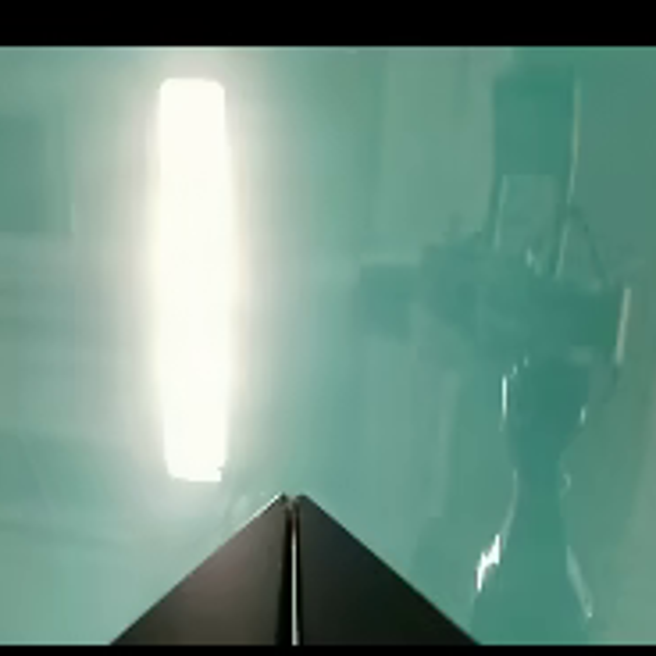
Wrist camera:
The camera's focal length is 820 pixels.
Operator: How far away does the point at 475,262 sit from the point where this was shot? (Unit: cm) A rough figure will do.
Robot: 26 centimetres
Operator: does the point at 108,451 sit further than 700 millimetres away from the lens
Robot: no
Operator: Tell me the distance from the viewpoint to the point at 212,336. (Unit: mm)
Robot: 280 millimetres
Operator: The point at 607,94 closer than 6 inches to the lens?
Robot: no
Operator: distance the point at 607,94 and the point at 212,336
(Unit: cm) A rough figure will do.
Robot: 14 centimetres
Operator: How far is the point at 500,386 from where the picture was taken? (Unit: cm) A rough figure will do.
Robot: 27 centimetres
